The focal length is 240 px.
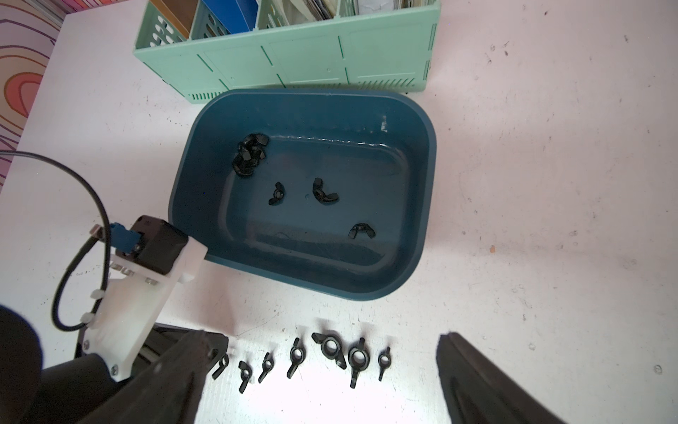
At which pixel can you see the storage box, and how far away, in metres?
(311, 239), 0.264 metres

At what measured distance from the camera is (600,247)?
20.1 cm

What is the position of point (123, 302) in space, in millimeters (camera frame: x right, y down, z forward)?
(-153, 64, 178)

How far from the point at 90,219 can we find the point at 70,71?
319 millimetres

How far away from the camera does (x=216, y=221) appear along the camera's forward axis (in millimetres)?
291

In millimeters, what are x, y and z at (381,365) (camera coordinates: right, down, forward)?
(51, 133, 221)

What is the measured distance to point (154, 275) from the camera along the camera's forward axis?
178 mm

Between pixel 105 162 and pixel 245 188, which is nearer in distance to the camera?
pixel 245 188

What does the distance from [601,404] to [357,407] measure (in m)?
0.189

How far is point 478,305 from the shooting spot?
0.214 m

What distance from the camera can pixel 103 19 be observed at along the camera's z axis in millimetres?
473

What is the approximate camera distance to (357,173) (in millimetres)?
266

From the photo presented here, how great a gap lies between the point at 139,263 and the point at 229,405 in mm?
178

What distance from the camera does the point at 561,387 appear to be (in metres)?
0.189

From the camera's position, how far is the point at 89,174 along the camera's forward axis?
38.3 centimetres

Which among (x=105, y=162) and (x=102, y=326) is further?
(x=105, y=162)

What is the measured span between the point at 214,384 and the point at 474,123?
38.2cm

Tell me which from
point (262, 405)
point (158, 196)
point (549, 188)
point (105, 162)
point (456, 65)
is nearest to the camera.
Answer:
point (549, 188)
